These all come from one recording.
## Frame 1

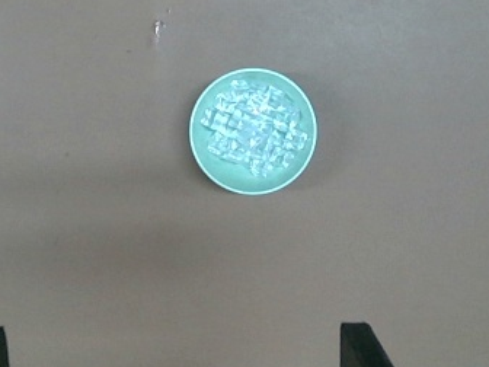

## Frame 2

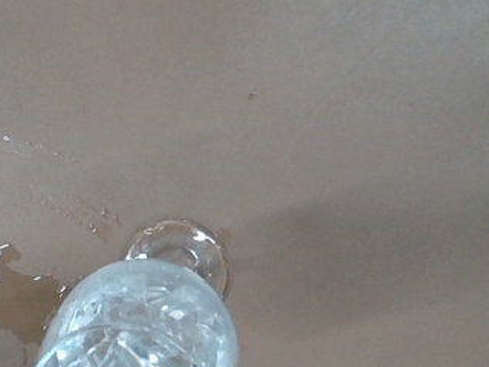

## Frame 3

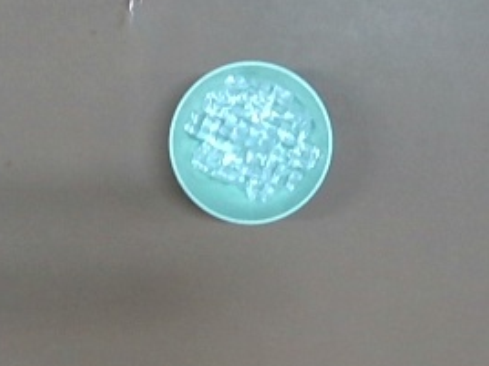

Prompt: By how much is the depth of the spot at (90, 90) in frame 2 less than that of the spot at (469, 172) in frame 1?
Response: 28.6 centimeters

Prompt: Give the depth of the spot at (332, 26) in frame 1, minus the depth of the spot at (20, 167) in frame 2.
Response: 25.4 centimeters

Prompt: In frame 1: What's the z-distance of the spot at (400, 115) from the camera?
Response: 64.6 centimeters

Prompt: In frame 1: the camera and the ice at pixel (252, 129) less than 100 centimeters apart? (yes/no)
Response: yes

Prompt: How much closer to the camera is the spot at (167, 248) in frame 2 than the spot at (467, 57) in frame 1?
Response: 25.5 centimeters

